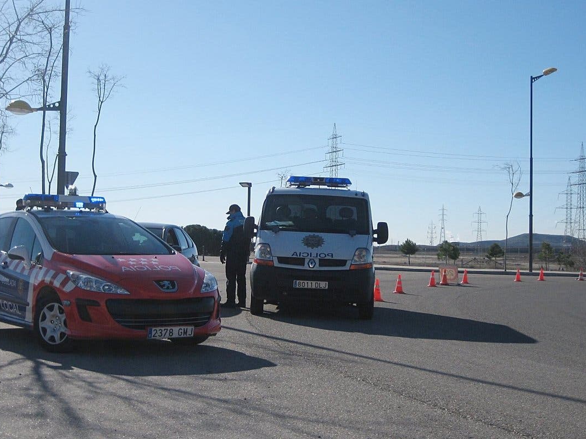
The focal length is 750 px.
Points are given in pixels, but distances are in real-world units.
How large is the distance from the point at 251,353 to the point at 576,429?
3.92m

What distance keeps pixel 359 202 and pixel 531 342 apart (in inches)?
154

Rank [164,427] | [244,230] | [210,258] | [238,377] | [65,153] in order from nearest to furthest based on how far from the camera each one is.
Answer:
[164,427], [238,377], [244,230], [65,153], [210,258]

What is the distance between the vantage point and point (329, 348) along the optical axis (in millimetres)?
9058

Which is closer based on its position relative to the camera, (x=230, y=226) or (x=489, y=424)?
(x=489, y=424)

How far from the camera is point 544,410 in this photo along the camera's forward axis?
19.7ft

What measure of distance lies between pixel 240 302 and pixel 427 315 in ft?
11.4

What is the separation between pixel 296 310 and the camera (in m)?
14.1

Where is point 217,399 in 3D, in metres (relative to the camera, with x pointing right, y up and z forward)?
(-0.61, -1.45, 6.04)

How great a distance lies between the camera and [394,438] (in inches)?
198

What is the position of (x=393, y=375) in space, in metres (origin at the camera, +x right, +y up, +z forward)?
(0.98, -1.52, 7.32)

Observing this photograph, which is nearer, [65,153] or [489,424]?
[489,424]

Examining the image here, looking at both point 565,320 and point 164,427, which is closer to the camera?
point 164,427

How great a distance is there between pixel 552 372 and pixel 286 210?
236 inches

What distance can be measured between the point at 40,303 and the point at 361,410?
4.15m

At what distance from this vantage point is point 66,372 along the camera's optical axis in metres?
6.99

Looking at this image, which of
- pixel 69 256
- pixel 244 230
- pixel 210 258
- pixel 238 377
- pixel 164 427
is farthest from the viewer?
pixel 210 258

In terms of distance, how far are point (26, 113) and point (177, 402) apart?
481 inches

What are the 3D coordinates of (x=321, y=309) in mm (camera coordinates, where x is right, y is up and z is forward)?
(538, -1737, 14449)

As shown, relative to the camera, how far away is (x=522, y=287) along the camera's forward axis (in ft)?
85.2

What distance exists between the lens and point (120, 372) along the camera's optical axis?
707 centimetres

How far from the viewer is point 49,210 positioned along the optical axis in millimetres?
9840

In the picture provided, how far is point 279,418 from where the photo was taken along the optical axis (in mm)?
5464
